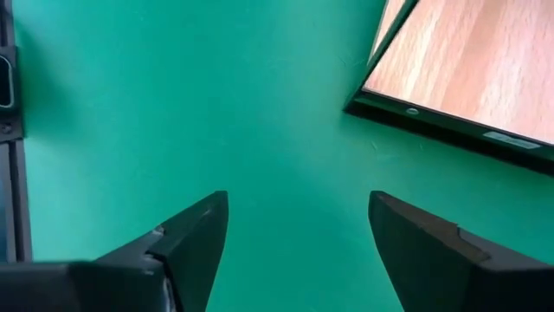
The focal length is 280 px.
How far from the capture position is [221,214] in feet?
0.305

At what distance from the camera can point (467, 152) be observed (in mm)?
206

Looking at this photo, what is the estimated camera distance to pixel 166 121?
0.229 metres

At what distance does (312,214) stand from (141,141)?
0.482 feet

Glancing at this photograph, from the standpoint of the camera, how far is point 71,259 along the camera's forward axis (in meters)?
0.215

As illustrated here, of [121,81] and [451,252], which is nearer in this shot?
[451,252]

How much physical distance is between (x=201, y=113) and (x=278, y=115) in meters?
0.062

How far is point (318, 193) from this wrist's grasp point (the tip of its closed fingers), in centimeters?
10.5

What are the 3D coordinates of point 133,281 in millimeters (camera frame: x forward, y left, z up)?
(47, 24, -21)

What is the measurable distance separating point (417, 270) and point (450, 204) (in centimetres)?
14.9

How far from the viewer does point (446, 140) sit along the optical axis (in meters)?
0.208

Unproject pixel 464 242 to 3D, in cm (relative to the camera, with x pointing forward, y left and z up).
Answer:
(6.7, -4.5, -2.0)

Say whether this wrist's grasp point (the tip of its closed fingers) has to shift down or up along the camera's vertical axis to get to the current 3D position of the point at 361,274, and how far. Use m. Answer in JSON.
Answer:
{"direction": "down", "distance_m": 0.065}

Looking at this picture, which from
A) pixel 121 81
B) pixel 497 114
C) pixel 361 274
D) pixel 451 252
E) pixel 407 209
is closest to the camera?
pixel 451 252

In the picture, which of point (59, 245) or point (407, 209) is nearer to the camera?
point (407, 209)

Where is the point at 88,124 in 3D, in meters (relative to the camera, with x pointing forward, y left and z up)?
(0.234, 0.156, 0.027)

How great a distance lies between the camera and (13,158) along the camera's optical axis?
0.233 m

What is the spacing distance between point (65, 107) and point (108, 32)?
0.247ft

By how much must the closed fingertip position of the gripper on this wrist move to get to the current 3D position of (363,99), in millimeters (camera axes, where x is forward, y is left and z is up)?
(79, -48, 57)

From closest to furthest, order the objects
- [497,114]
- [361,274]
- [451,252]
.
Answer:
[451,252], [497,114], [361,274]

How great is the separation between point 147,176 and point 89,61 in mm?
117

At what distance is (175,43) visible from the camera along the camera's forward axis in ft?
0.788

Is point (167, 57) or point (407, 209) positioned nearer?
point (407, 209)

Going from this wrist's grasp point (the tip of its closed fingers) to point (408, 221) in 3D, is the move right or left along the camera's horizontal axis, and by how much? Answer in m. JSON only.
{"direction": "right", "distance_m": 0.029}

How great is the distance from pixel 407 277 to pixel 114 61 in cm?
26.6

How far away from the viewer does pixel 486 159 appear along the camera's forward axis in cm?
20.5

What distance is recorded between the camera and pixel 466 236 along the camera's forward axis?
2.72 inches
